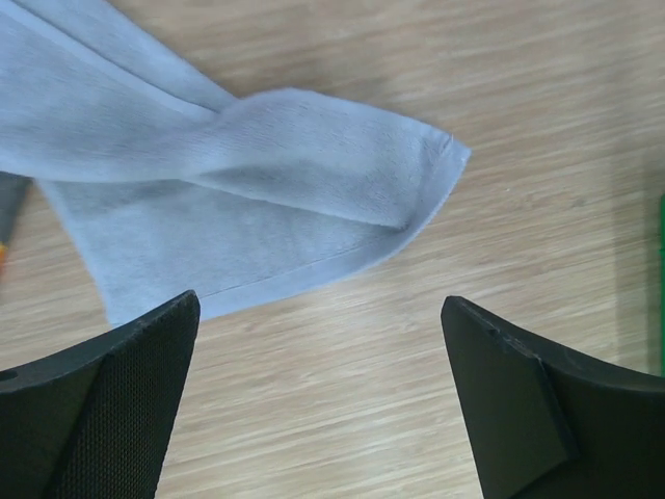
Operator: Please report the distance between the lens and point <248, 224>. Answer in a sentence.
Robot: The camera is 24.6 cm from point <248, 224>.
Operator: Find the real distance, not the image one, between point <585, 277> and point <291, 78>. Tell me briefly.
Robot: Around 23.5 cm, point to point.
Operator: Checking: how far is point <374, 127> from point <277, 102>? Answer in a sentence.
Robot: It's about 5.5 cm.
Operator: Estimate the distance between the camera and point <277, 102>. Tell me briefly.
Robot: Roughly 20.4 cm from the viewpoint.
